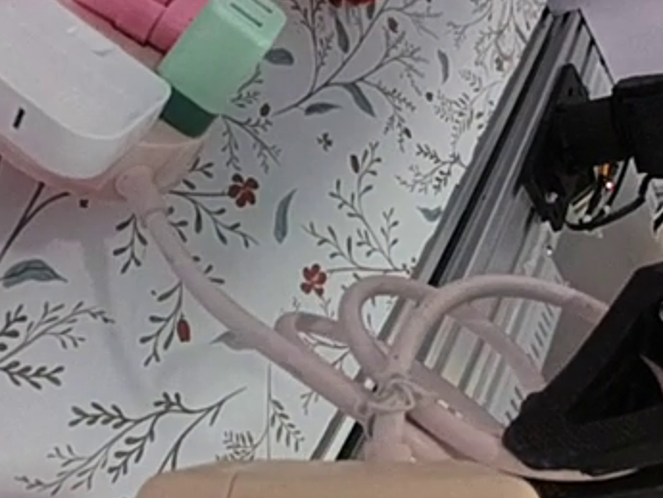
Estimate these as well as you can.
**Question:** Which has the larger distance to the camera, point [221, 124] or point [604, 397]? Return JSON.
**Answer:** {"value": "point [221, 124]"}

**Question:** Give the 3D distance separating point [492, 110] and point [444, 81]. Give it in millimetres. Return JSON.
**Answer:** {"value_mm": 67}

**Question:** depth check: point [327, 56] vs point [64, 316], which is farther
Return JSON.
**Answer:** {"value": "point [327, 56]"}

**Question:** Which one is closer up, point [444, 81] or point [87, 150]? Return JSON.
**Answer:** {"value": "point [87, 150]"}

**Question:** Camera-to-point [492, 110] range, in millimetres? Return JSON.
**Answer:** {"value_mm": 516}

